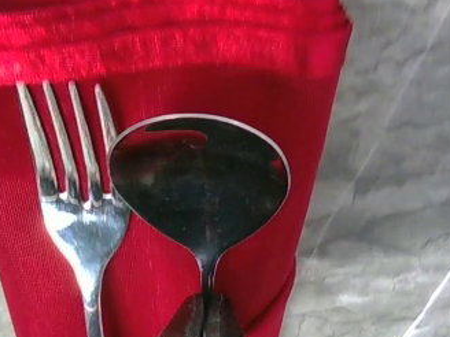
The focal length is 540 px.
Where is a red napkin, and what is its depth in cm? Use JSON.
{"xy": [181, 28], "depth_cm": 10.5}
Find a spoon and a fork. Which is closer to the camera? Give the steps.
Spoon: pixel (206, 178), depth ≈ 12.2 cm
Fork: pixel (87, 223), depth ≈ 14.2 cm
Comparison: 12.2 < 14.2
Closer to the camera: spoon
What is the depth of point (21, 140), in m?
0.128
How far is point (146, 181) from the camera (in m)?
0.124
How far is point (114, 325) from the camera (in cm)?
16.6
